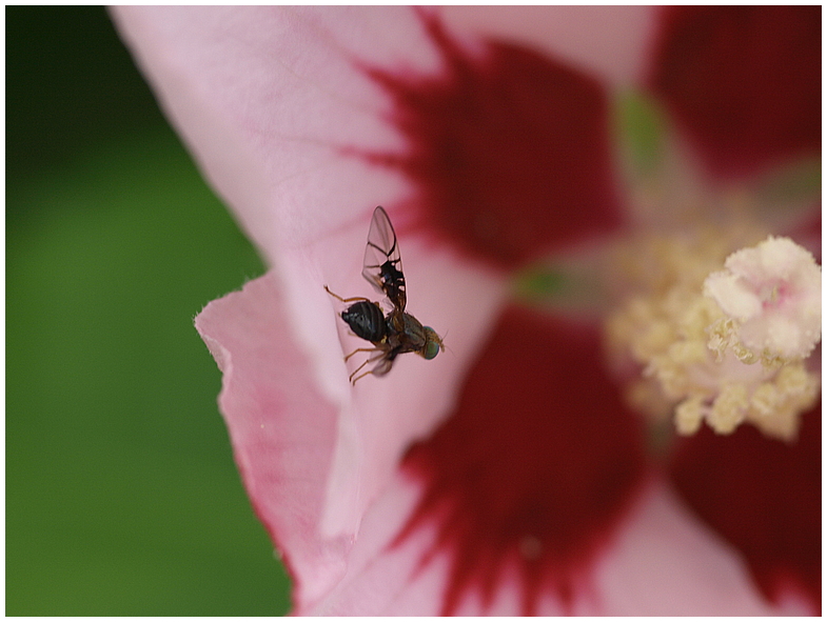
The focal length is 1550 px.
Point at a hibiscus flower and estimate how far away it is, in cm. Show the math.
Location: (520, 297)
Edge pixels: (215, 7), (810, 607)
Size in the image = sqrt((810 - 215)^2 + (607 - 7)^2) = 845 px
True size ≈ 4.5 cm
Distance from the camera = focal length * true size / size in the image = 1550 * 4.5 / 845 = 8.3 cm
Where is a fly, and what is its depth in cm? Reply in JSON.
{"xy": [373, 315], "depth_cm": 7.0}
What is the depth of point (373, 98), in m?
0.075
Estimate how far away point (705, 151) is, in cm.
8.9
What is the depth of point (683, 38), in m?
0.084
